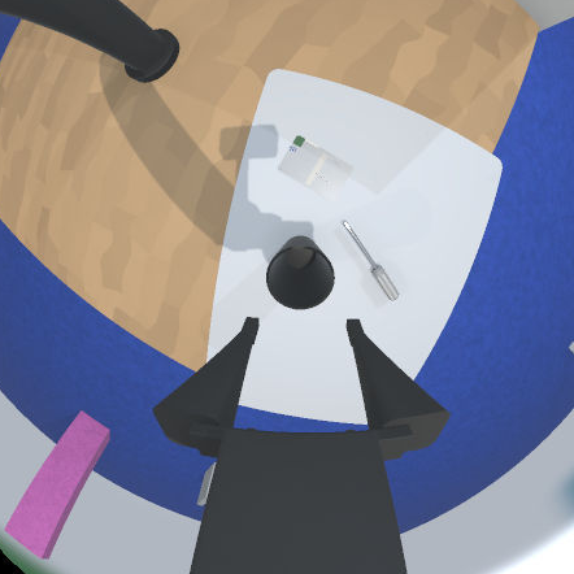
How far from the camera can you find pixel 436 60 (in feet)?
0.742

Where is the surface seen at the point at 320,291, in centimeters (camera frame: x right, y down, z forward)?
(3.6, 0.5, 28.5)

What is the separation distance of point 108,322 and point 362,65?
161.6cm

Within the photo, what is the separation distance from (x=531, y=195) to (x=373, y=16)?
1.334 meters

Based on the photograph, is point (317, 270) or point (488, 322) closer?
point (317, 270)

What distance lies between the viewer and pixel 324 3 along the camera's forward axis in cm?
20.4

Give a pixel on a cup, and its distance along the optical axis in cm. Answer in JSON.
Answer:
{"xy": [300, 274], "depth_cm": 34.3}

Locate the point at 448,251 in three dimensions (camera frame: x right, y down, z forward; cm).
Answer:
(24.7, -5.1, 34.0)

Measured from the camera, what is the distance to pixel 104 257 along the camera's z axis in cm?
37.4

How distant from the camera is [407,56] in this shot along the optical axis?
23.1 cm

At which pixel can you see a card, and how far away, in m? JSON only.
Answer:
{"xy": [316, 168], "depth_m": 0.307}

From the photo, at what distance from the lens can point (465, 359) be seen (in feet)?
4.111

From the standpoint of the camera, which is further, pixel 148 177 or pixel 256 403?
pixel 256 403

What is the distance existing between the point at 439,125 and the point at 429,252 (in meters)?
0.191

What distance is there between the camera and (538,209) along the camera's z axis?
0.882 metres

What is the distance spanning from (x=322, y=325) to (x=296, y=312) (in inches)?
1.82

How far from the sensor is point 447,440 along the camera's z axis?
160.5 cm

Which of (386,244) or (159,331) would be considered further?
(159,331)

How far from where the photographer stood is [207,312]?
0.399m

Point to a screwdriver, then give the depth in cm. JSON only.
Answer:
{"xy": [377, 269], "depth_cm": 34.2}
